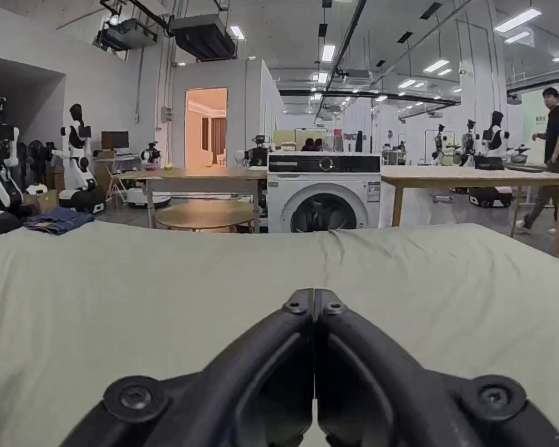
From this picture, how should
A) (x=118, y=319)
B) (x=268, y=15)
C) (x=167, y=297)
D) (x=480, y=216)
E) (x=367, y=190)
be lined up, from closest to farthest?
1. (x=118, y=319)
2. (x=167, y=297)
3. (x=367, y=190)
4. (x=480, y=216)
5. (x=268, y=15)

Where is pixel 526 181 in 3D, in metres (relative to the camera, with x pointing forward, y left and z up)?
(1.111, -1.550, 0.192)

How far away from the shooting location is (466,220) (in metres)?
2.800

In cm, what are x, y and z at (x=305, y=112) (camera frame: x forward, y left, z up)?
(757.8, -78.0, 346.6)

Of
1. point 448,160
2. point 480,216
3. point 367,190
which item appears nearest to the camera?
point 367,190

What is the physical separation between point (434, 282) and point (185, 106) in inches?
265.87

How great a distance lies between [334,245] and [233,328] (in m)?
0.456

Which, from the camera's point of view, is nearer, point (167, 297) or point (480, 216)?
point (167, 297)

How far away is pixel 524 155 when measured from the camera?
278.3 centimetres

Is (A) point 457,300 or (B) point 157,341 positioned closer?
(B) point 157,341

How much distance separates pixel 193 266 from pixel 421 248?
65.3cm

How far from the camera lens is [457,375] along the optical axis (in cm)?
26.8

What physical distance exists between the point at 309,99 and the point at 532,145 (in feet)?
21.024

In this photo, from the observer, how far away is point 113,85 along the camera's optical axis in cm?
453.2

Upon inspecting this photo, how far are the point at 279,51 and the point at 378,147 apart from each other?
4.688m

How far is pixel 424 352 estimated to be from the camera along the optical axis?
12.99 inches

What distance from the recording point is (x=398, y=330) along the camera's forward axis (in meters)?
0.393

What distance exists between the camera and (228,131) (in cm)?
600.6

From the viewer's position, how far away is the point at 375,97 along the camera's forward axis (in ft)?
22.865

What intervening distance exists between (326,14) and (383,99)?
10.803 ft

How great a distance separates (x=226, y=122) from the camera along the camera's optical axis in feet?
19.657

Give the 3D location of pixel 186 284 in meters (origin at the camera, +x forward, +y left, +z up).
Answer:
(0.578, 0.216, -0.146)

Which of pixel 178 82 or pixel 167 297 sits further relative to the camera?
pixel 178 82
